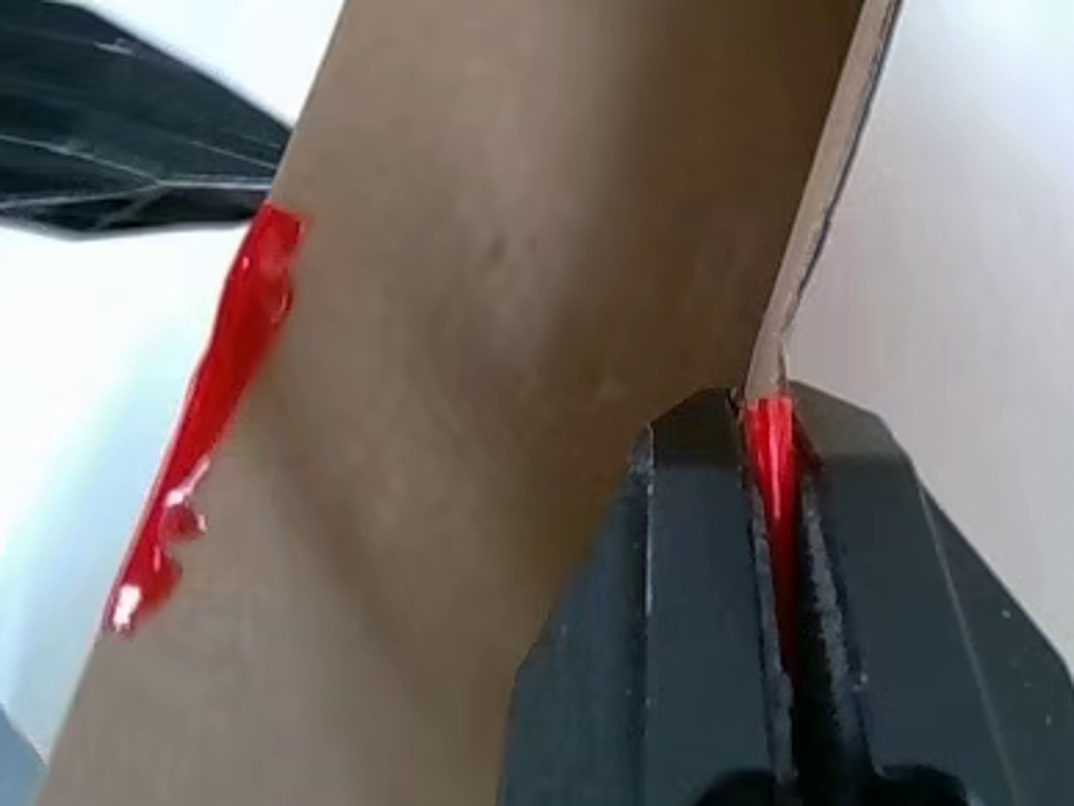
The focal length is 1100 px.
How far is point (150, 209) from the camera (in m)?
0.146
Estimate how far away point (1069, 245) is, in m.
0.174
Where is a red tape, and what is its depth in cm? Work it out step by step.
Position in the image: (256, 292)
Edge pixels: (135, 631), (288, 212)
Size in pixels = √((288 - 135)² + (631 - 212)²) = 446 px
True size ≈ 4.7 cm
Distance from the camera = focal length · true size / size in pixels = 1100 · 4.7 / 446 = 11.6 cm
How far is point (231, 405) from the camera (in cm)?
11.6
